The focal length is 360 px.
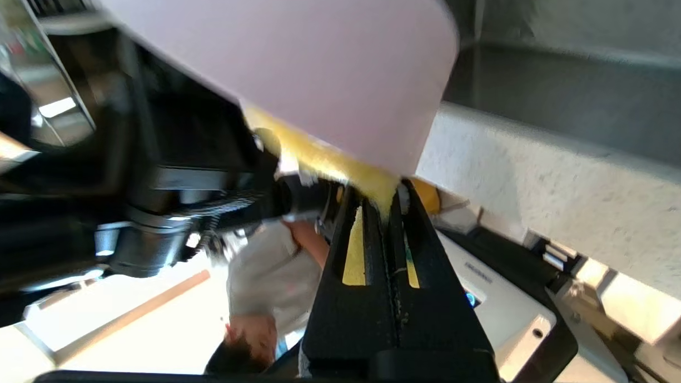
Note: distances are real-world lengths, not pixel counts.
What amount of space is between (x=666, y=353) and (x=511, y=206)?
101.4 cm

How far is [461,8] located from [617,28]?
0.211m

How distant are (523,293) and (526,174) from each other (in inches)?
7.49

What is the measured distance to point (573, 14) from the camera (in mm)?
425

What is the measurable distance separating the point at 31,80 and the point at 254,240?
81.6 cm

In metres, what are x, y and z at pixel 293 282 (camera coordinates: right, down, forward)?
(-0.171, 0.330, 1.302)

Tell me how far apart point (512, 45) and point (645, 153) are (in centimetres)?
28.7

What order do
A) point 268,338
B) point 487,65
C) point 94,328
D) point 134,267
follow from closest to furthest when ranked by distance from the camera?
point 134,267 → point 487,65 → point 268,338 → point 94,328

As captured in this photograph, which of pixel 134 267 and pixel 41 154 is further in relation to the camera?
pixel 134 267

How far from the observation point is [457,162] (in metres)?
0.394

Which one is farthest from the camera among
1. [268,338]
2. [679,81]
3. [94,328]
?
[94,328]

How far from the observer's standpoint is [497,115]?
351 mm

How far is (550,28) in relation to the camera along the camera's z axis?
450mm

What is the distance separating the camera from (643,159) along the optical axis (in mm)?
265

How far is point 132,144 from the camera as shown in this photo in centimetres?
18.6

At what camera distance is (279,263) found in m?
1.278

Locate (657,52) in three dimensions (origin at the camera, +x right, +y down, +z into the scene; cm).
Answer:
(33.9, -14.8, 37.4)

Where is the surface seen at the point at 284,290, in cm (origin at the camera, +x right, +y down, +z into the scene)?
(-20.5, 35.9, 130.0)

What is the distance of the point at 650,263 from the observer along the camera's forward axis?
281mm

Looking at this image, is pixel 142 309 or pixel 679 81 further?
pixel 142 309

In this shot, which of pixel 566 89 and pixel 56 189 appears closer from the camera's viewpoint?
pixel 56 189

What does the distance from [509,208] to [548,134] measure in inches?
3.47

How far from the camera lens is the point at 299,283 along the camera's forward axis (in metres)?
1.312
